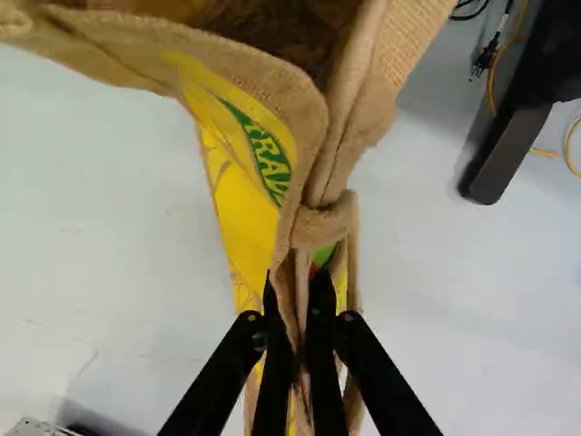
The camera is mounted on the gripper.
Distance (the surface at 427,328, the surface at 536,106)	453 mm
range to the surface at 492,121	399 mm
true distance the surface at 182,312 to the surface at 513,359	760 mm
